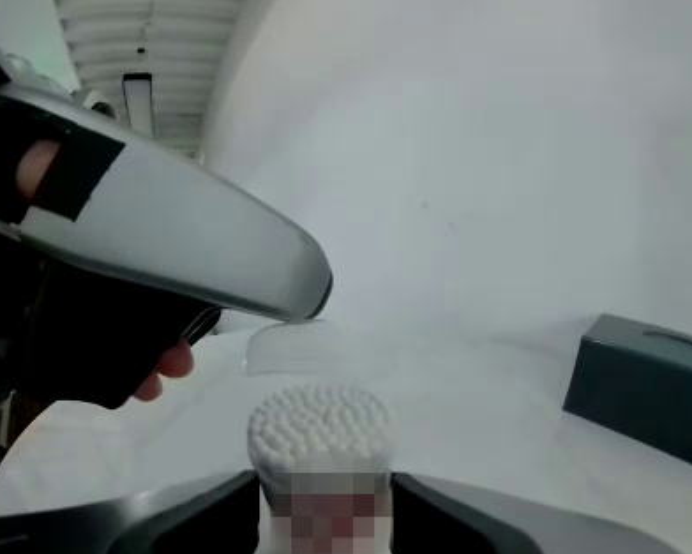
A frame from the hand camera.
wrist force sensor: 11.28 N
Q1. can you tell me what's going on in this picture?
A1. a gripper's dark fingers are around a container of white cotton swabs on a white surface, with a hand holding a grey and black device on the left and a dark box on the right.

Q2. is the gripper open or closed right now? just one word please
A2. closed

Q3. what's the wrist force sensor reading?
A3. 11.28 N

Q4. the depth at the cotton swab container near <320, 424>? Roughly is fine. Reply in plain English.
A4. The depth is 9 cm.

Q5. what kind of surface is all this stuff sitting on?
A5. it's a smooth, plain white surface.

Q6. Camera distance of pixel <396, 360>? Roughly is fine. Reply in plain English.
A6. Estimated at 33 cm.

